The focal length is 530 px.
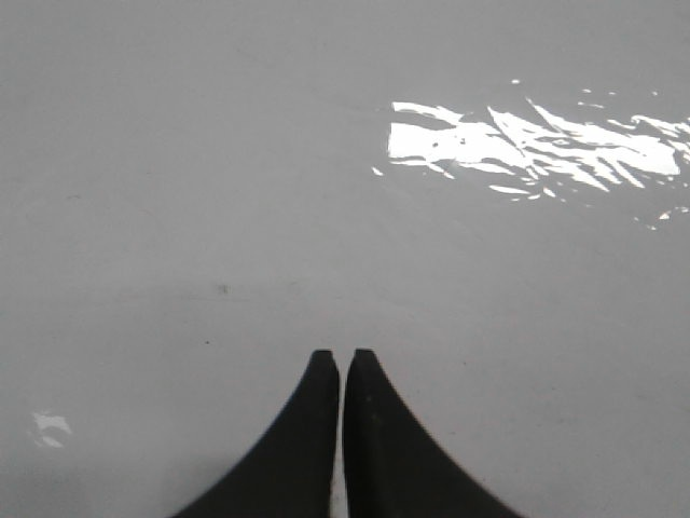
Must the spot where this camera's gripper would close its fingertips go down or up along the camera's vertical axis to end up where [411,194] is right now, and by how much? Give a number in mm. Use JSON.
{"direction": "up", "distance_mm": 49}

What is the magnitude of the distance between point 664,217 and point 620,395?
64mm

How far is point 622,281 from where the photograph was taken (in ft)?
0.60

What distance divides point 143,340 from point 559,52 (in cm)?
18.5

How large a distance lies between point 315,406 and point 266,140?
0.431ft

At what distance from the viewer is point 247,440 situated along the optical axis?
6.82 inches

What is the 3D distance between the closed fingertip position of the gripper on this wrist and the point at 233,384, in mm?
74

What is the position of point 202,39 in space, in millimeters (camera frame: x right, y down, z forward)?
(-56, -77, 209)

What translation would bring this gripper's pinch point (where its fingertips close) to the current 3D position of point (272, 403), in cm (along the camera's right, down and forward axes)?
(-2.4, 2.2, 6.0)

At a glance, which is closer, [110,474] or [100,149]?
[110,474]

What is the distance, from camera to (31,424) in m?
0.18

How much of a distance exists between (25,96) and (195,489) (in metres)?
0.16

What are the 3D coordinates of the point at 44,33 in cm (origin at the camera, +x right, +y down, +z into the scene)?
(-11.8, -8.0, 21.0)

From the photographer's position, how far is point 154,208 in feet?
0.64

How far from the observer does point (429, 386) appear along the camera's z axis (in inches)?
6.94

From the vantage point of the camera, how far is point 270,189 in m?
0.20

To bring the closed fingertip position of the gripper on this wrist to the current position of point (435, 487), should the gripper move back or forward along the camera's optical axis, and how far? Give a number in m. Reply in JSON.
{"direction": "back", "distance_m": 0.049}

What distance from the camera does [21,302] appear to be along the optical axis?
18.7cm

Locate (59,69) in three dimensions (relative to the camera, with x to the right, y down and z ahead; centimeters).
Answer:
(-11.1, -6.5, 20.8)

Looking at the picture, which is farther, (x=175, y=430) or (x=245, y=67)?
(x=245, y=67)

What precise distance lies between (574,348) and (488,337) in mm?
28

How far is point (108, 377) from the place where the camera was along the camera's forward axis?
0.590 ft

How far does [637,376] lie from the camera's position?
6.88 inches

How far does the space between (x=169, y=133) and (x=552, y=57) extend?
0.15 meters

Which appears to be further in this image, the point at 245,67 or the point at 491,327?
the point at 245,67
